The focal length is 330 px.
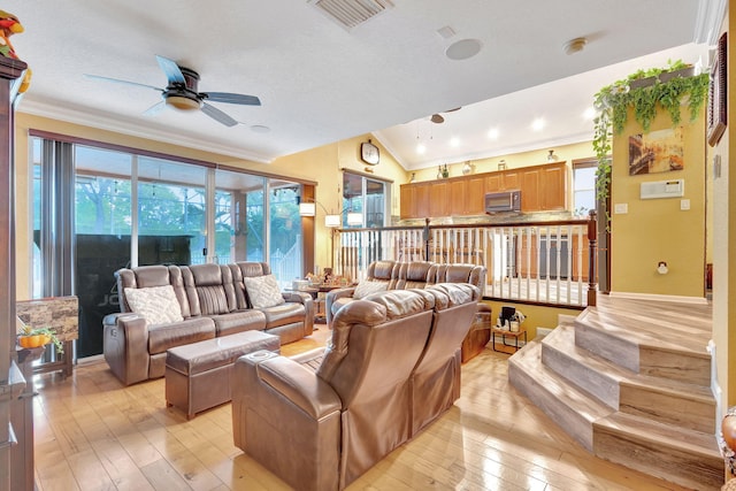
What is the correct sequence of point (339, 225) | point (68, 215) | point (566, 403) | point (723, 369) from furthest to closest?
point (339, 225)
point (68, 215)
point (566, 403)
point (723, 369)

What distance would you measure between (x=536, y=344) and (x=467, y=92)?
282 cm

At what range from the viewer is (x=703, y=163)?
12.0 ft

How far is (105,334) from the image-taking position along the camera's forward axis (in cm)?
343

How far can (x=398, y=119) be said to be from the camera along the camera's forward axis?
3.86 m

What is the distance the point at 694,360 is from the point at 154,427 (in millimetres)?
3766

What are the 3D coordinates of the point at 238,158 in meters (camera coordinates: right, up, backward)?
(-2.05, 1.38, -5.21)

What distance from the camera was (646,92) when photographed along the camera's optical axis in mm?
3836

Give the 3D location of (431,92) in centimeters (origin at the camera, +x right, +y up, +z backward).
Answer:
(61, 147, -316)

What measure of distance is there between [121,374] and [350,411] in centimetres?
269

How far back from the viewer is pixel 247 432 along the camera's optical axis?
6.62 feet

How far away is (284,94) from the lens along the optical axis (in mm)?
3211

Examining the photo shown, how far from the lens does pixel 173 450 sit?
2152 mm

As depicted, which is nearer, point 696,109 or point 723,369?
point 723,369

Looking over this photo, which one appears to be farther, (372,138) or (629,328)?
(372,138)

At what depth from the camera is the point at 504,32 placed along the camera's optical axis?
87.8 inches

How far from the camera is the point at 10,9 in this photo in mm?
2006

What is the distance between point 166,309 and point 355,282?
3.20m

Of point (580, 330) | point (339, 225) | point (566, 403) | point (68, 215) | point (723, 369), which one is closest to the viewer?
point (723, 369)

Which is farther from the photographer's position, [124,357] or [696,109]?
[696,109]

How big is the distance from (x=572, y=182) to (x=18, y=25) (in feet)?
25.0

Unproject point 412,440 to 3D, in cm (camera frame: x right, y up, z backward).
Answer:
(30, -133, -224)

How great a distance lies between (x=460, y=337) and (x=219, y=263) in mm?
3874
